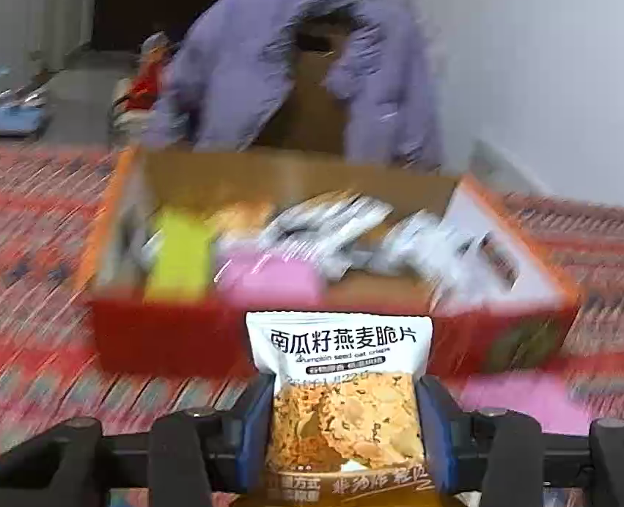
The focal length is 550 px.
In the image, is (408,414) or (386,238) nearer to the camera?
(408,414)

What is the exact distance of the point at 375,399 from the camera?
14.1 centimetres

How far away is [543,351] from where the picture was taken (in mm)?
368

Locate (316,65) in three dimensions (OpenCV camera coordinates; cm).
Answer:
(0.6, -42.2, 118.4)

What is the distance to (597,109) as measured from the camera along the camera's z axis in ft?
3.481

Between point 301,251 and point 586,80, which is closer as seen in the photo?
point 301,251

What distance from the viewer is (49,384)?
0.994 feet

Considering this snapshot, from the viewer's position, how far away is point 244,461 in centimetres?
9.5

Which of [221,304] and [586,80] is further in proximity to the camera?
[586,80]

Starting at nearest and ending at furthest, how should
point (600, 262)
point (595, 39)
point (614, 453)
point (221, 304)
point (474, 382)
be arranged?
point (614, 453) < point (221, 304) < point (474, 382) < point (600, 262) < point (595, 39)

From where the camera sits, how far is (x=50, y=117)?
9.093 feet

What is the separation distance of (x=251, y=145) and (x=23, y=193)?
0.804 m

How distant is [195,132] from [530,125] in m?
0.857

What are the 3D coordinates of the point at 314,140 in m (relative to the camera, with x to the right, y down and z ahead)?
(0.005, -0.261, 1.251)

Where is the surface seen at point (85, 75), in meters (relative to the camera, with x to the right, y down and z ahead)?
(-1.659, -1.278, 3.599)

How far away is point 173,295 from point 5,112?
8.788ft

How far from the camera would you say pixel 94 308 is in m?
0.286

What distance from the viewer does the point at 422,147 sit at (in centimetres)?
125.6

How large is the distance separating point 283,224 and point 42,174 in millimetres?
282

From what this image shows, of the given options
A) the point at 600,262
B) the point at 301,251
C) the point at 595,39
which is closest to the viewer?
the point at 301,251

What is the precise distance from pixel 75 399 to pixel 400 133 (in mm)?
1061

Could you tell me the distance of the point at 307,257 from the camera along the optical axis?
442mm
